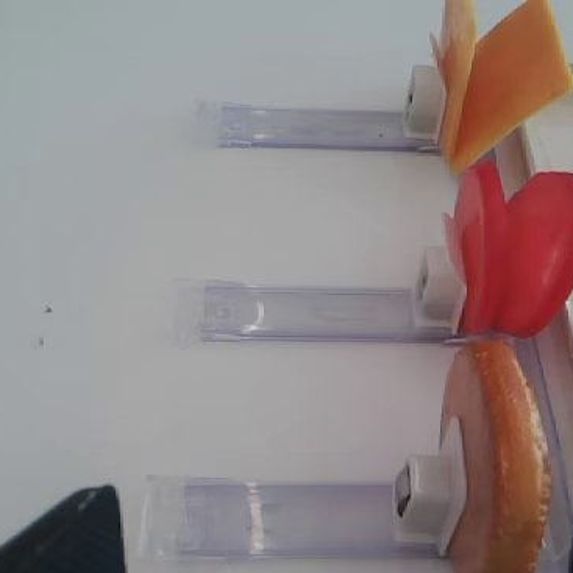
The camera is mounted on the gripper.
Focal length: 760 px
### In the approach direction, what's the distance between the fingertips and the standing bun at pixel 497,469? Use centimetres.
11.4 cm

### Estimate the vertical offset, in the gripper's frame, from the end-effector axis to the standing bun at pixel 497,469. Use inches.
down by 2.3 in

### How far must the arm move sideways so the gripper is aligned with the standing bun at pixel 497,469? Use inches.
right by 2.0 in

